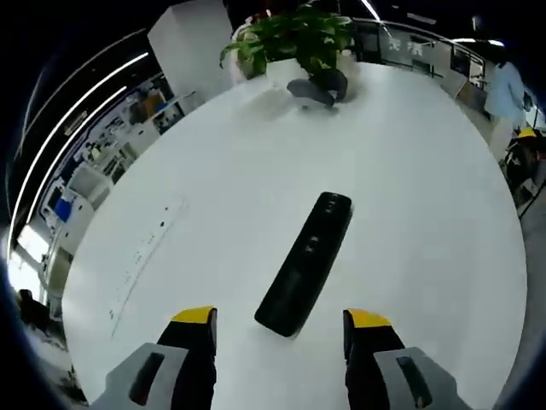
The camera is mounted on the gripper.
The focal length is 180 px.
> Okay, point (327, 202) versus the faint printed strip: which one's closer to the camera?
point (327, 202)
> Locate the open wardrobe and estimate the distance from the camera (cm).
not visible
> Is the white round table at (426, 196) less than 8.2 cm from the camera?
no
